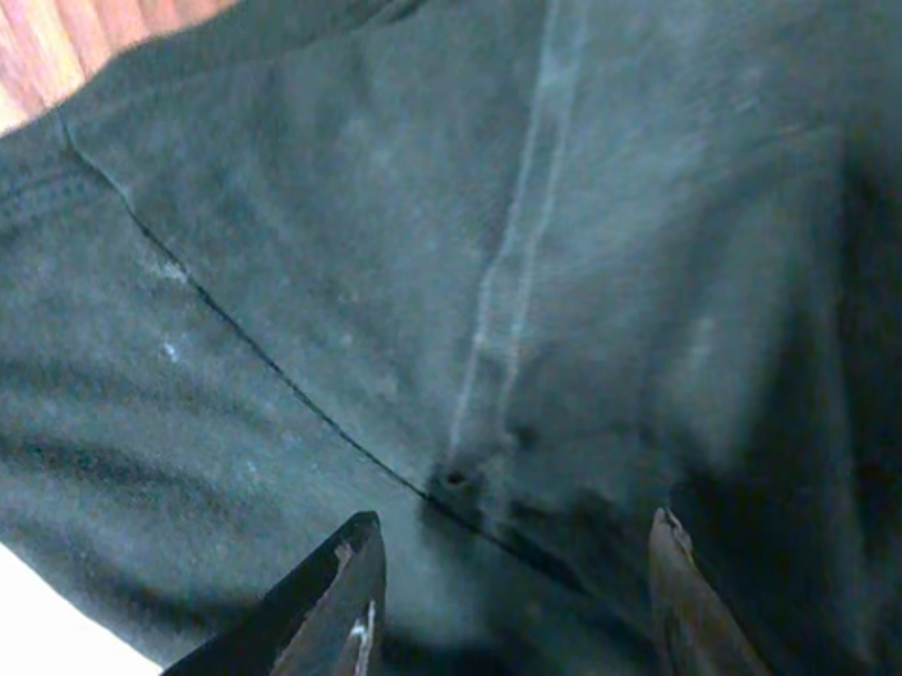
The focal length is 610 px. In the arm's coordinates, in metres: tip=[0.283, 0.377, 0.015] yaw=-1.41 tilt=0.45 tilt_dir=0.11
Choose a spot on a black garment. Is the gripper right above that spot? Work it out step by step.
Black garment: pixel (508, 271)
Going straight down, the gripper lands at: (510, 521)
Error right in the picture ≈ 0.000 m
Error up in the picture ≈ 0.048 m
Picture right, in the arm's axes = (cos(yaw), sin(yaw)) = (cos(-1.41), sin(-1.41)) = (0.160, -0.987)
Picture up, in the arm's axes = (-sin(yaw), cos(yaw)) = (0.987, 0.160)
Move = error right × picture right + error up × picture up = 0.000 × (0.160, -0.987) + 0.048 × (0.987, 0.160) = (0.047, 0.008) m
New position = tip + move = (0.283, 0.377) + (0.047, 0.008) = (0.330, 0.385) m
Length of the move = √(0.047² + 0.008²) = 0.048 m
Lined up (within 0.02 m)? 0.048 ≥ 0.02, so no
